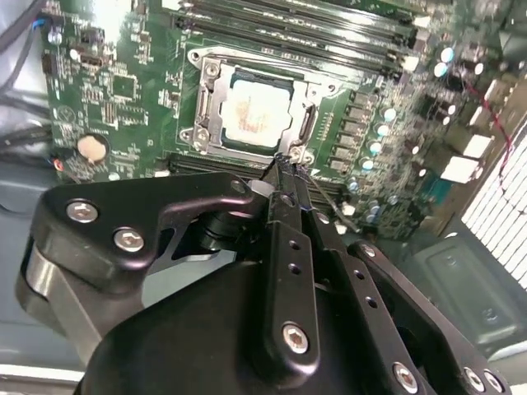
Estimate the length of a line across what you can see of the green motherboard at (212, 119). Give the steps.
Actual size ~ 29.9 cm
Edges: (53, 119), (477, 119)
Apparent size = 477 - 53 = 424 px
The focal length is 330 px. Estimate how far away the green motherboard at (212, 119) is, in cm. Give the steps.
Distance = focal length * actual size / apparent size = 330 * 29.9 / 424 = 23.3 cm
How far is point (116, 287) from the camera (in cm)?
6.7
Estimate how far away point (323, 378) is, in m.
0.064
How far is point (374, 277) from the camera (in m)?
0.107
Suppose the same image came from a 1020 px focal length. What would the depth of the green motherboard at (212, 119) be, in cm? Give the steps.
Distance = focal length * actual size / apparent size = 1020 * 29.9 / 424 = 71.9 cm
